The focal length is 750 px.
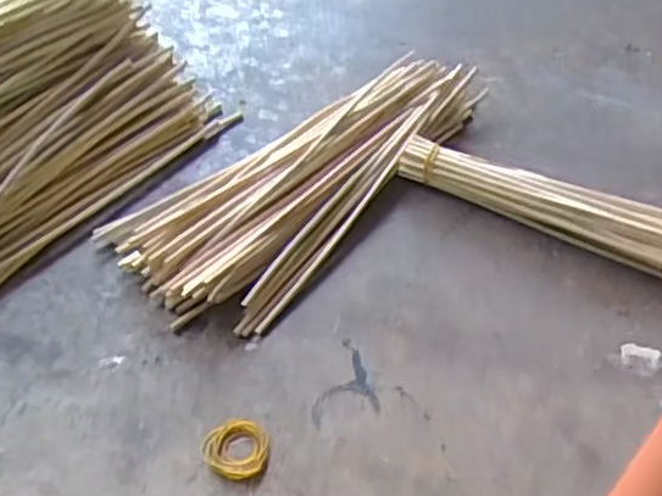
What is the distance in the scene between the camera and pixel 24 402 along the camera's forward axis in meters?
0.662

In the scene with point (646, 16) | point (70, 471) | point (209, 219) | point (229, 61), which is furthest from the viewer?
point (646, 16)

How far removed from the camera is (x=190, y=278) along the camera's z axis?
28.49 inches

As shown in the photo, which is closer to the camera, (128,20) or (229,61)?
(128,20)

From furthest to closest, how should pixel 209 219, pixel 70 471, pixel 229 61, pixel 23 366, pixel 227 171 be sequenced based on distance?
pixel 229 61 → pixel 227 171 → pixel 209 219 → pixel 23 366 → pixel 70 471

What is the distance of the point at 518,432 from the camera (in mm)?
660

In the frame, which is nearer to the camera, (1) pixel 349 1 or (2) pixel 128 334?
(2) pixel 128 334

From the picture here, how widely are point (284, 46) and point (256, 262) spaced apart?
1.298ft

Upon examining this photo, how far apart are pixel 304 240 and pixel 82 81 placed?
317 mm

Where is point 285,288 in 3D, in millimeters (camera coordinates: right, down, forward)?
(-45, 40, 750)

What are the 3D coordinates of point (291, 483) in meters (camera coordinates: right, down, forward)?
(-0.032, 0.195, 0.619)

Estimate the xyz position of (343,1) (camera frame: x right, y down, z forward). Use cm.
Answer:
(1.8, -37.2, 112.6)

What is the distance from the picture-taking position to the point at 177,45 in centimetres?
102.2

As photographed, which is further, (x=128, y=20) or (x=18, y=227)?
(x=128, y=20)

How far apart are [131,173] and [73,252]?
0.400 feet

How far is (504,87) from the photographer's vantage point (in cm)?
98.0

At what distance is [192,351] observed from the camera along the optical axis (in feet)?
2.303

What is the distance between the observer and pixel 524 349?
28.06 inches

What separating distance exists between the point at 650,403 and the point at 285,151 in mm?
454

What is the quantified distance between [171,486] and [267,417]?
0.328 feet

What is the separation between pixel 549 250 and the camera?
796 mm

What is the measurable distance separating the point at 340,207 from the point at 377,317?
0.476ft

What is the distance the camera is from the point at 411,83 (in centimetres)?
91.7
